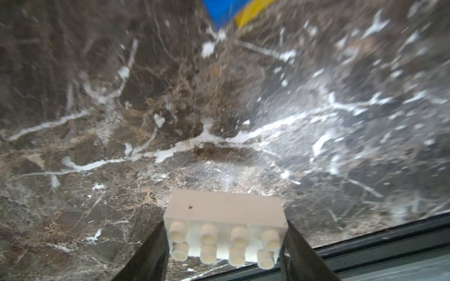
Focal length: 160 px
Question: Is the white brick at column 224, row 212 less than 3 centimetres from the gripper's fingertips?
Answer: Yes

